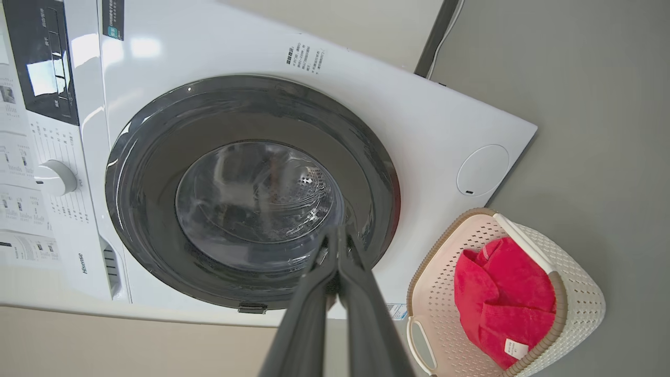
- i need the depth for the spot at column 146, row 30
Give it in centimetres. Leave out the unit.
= 28.8
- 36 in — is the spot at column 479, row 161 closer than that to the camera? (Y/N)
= Y.
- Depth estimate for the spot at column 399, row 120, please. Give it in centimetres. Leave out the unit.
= 38.4
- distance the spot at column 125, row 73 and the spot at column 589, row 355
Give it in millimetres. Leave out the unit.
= 687
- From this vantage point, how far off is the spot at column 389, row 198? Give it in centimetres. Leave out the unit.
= 41.9
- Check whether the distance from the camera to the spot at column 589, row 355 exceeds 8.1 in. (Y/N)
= Y.
